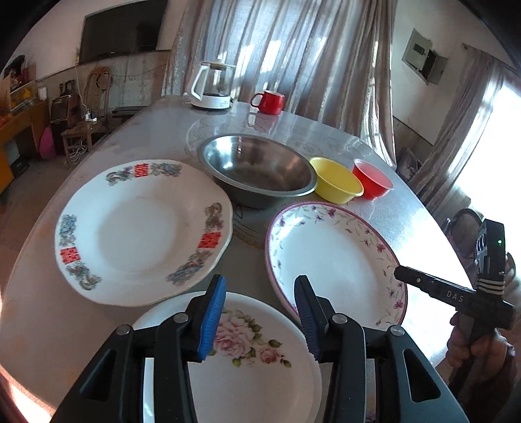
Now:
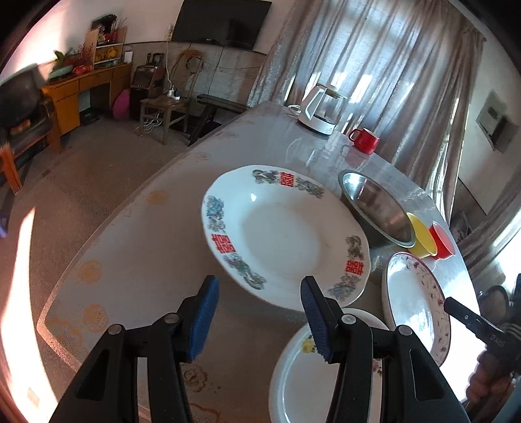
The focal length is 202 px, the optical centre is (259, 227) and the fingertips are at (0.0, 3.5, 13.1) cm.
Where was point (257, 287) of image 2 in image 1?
[89, 288]
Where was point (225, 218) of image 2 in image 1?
[76, 231]
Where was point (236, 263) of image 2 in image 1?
[77, 270]
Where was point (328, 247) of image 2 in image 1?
[187, 226]
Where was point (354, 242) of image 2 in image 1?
[213, 211]
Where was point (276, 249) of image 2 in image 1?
[128, 244]
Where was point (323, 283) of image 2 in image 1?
[168, 268]
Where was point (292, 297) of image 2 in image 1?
[128, 292]
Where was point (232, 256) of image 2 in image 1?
[74, 264]
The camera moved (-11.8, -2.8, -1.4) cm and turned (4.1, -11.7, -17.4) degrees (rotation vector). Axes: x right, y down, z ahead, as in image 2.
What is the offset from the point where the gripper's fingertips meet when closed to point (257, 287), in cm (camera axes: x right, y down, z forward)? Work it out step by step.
Match in image 1: (89, 288)
Lens distortion: too large to triangulate
Estimated depth ≈ 14.8 cm
Right of the camera ≈ -0.1 cm
Down from the camera ≈ 4.6 cm
Offset = (right, down, depth) − fingertips = (-0.1, 4.6, 14.8) − (0.0, 3.5, 13.1) = (-0.1, 1.1, 1.7) cm
Between the fingers? maybe
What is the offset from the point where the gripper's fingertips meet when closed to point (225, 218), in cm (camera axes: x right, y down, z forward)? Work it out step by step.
Match in image 1: (76, 231)
Lens distortion: too large to triangulate
Estimated depth ≈ 19.5 cm
Right of the camera = (x − centre x) × depth / focal length = (225 − 259) × 19.5 / 202 = -3.3 cm
Down from the camera = (y − centre y) × depth / focal length = (218 − 227) × 19.5 / 202 = -0.9 cm
Offset = (right, down, depth) − fingertips = (-3.3, -0.9, 19.5) − (0.0, 3.5, 13.1) = (-3.3, -4.4, 6.4) cm
Between the fingers? no
